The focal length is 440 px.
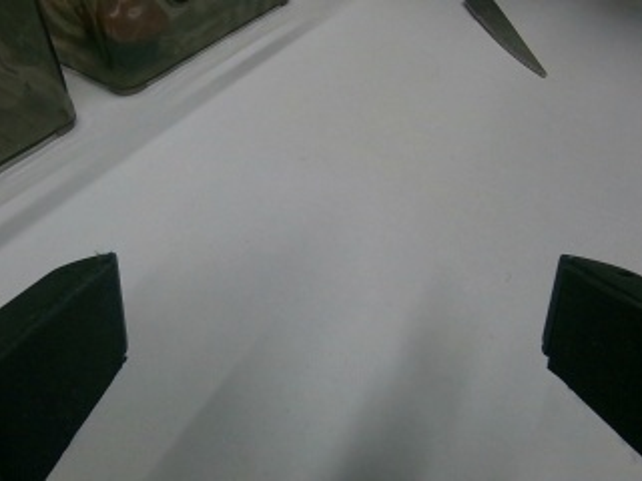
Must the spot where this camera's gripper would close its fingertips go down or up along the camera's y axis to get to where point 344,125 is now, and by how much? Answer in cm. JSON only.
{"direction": "up", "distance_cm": 6.3}

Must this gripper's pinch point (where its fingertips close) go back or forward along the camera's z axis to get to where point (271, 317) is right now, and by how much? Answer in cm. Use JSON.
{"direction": "forward", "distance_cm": 2.8}

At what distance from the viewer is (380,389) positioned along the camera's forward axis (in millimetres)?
132

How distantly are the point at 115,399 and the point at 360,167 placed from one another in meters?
0.131

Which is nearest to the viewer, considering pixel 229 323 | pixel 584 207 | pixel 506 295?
pixel 229 323

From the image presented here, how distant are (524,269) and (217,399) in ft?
0.396

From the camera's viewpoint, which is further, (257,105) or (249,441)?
(257,105)

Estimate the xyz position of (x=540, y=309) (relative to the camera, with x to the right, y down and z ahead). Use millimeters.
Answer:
(77, 25, 158)

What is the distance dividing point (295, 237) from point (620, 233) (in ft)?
0.447

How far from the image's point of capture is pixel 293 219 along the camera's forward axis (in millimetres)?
170

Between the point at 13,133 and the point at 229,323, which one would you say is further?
the point at 13,133

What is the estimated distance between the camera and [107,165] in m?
0.176

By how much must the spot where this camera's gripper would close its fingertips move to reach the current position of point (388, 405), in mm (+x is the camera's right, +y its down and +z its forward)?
(17, 41, 16)

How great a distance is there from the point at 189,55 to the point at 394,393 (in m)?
0.195

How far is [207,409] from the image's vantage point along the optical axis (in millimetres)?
121

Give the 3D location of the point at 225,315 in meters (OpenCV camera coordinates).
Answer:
(-0.031, 0.025, 0.140)

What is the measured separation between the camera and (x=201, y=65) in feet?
0.753

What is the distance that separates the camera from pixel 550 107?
0.243m

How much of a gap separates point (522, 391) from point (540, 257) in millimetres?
58

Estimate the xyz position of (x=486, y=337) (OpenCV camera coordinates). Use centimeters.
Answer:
(5.5, 3.2, 14.8)

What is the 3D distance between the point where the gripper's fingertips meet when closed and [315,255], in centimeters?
4.7

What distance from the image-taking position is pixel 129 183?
0.562ft

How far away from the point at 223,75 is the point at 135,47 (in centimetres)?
4.6

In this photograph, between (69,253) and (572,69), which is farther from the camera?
(572,69)

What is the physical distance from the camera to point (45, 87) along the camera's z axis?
0.165 m

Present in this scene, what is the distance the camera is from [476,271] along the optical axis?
165 mm

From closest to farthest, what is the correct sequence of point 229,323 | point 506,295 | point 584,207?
point 229,323 < point 506,295 < point 584,207
